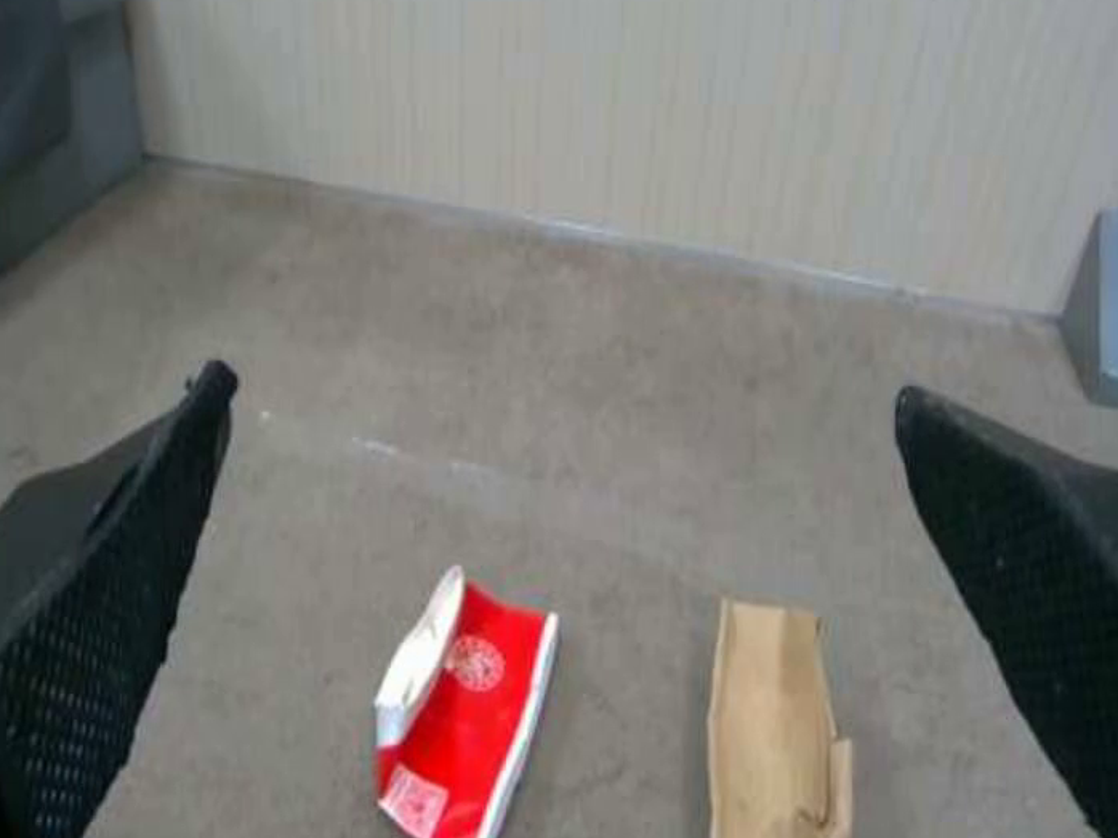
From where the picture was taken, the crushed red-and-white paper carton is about 50.3 centimeters away.
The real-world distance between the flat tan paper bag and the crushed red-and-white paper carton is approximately 19.0 centimeters.
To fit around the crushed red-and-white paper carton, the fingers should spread 10.4 centimeters.
